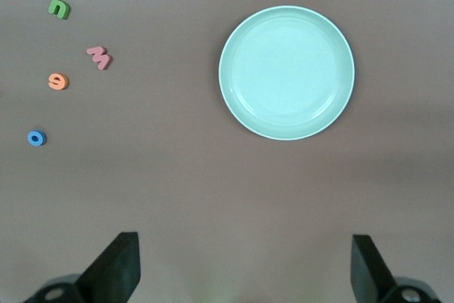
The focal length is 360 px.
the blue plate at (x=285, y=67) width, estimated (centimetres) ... 19.7
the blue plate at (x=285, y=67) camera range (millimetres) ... 545
